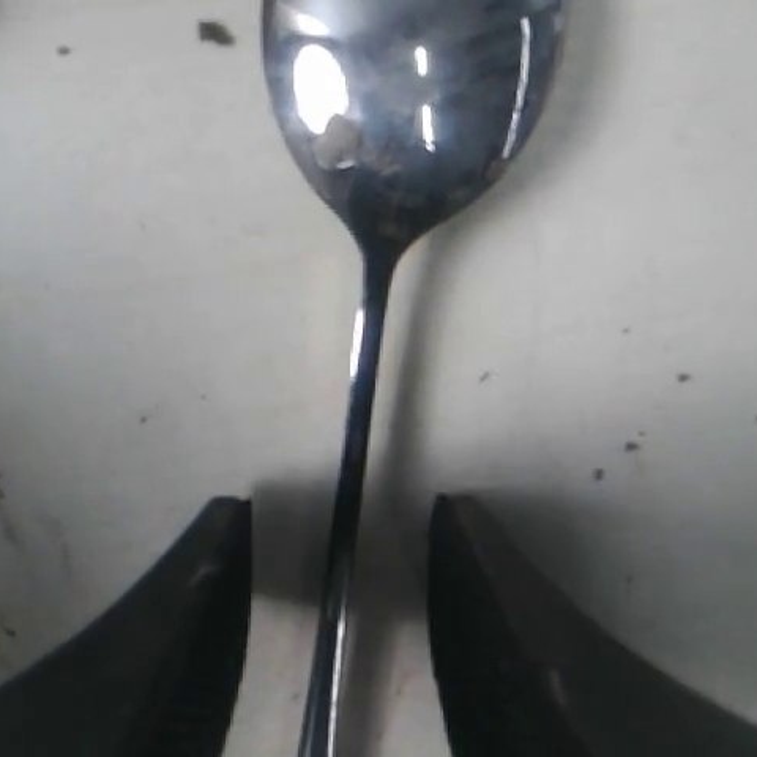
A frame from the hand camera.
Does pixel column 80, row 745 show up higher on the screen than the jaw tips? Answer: No.
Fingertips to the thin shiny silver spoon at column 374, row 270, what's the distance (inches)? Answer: Looks like 1.8 in.
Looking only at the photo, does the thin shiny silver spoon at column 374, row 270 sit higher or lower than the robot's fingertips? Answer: In the photo, the thin shiny silver spoon at column 374, row 270 appears higher than the robot's fingertips.
